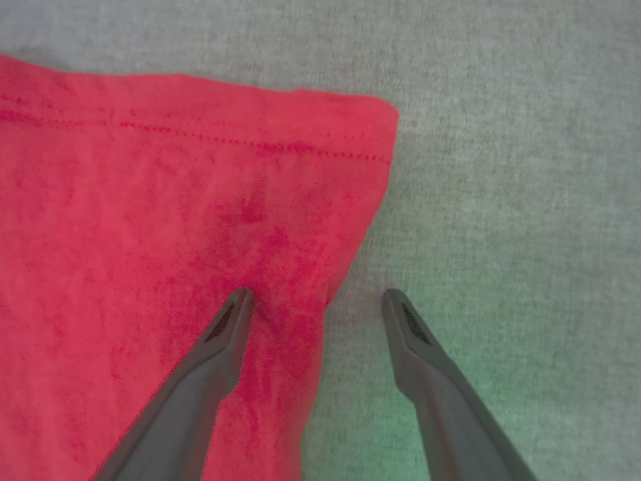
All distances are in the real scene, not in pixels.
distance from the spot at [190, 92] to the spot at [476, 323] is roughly 0.123 m
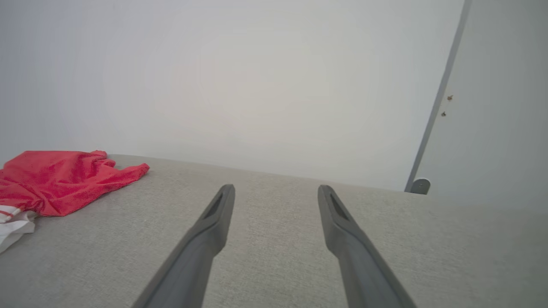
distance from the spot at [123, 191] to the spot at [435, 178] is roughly 0.720 m
